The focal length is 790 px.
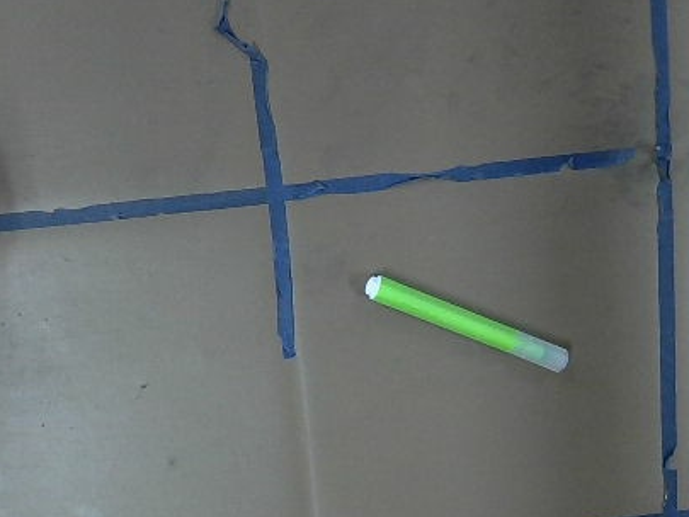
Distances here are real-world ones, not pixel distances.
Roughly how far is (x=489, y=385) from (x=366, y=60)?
0.701 ft

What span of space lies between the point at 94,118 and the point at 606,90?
0.998ft

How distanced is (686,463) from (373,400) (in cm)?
21.1

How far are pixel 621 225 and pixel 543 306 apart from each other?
6.9 cm

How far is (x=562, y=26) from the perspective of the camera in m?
0.475

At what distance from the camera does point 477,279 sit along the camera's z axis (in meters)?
0.490

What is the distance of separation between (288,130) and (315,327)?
0.121 m

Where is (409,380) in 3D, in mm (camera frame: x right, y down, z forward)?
(41, 77, 494)

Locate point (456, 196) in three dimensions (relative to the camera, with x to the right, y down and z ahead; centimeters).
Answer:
(6.8, -3.7, 48.2)

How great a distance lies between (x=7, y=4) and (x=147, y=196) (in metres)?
0.132

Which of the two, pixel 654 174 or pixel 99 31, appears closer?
pixel 99 31

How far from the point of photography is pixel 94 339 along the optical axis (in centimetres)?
47.5

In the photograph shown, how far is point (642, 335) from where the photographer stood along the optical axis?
502 millimetres

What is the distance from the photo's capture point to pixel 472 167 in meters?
0.481

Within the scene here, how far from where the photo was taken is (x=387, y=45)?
0.468m

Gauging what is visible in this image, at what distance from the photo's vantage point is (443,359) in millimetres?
494

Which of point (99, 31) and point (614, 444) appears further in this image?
point (614, 444)

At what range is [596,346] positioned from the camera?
0.501 metres

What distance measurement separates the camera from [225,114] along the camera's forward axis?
1.528ft

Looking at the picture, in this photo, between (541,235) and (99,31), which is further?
(541,235)

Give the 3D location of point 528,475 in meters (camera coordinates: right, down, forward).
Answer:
(0.119, 0.141, 0.508)
